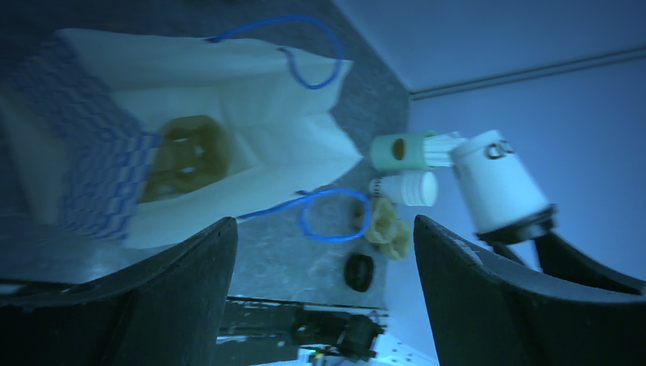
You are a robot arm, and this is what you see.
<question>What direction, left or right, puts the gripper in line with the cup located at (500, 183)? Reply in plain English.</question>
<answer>Right, judging by the image.</answer>
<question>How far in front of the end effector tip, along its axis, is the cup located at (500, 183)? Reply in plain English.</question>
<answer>About 140 mm along the axis.</answer>
